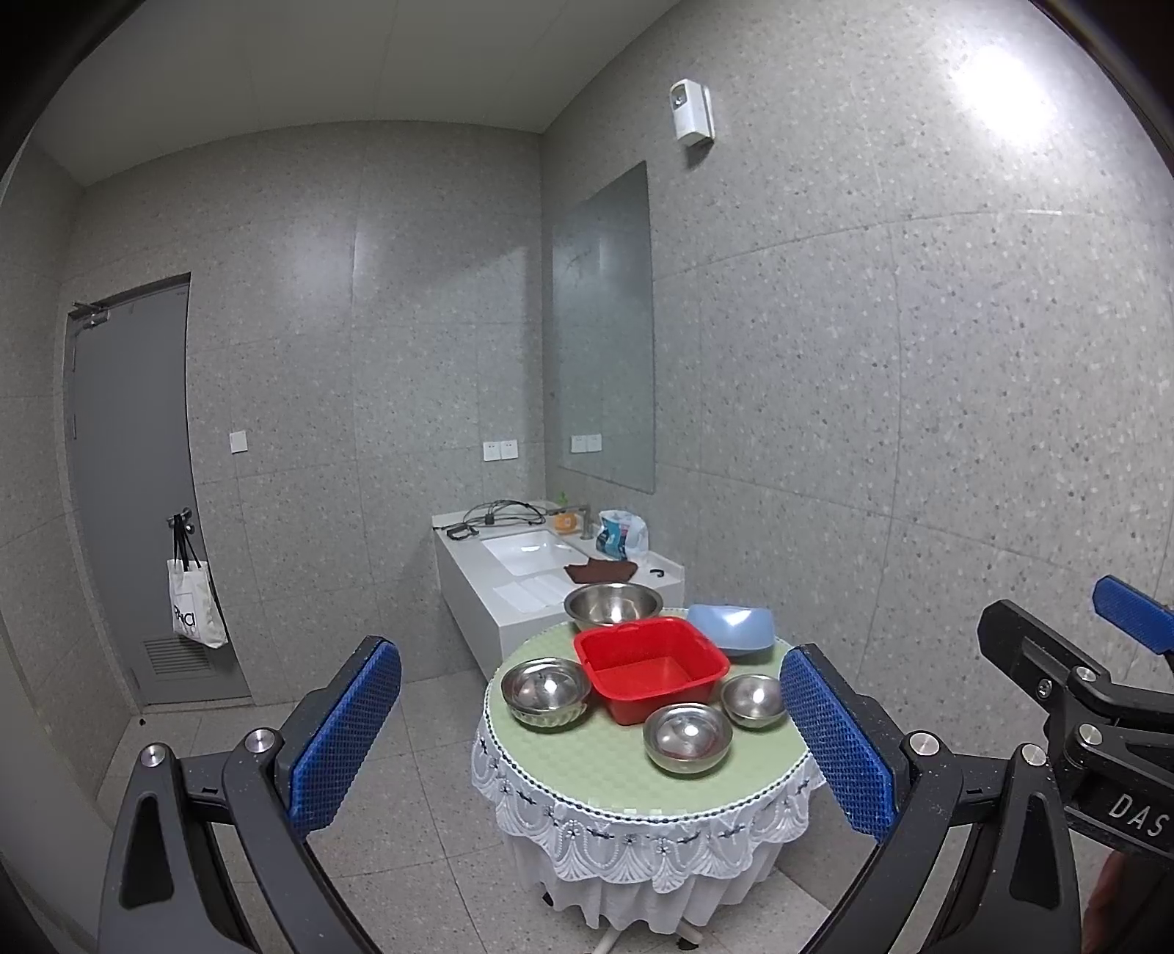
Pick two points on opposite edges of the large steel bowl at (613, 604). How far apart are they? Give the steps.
Real size ≈ 20.0 cm
Edge pixels: (566, 611), (658, 594)
Size in pixels = sqrt((658 - 566)^2 + (611 - 594)^2) = 94 px
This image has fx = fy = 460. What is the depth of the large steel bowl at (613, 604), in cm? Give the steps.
Depth = focal length * real size / size in pixels = 460 * 20.0 / 94 = 97.9 cm
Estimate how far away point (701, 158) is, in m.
0.994
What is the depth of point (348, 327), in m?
1.730
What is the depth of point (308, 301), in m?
1.607
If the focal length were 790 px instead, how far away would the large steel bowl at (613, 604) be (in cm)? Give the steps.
Depth = focal length * real size / size in pixels = 790 * 20.0 / 94 = 168.1 cm
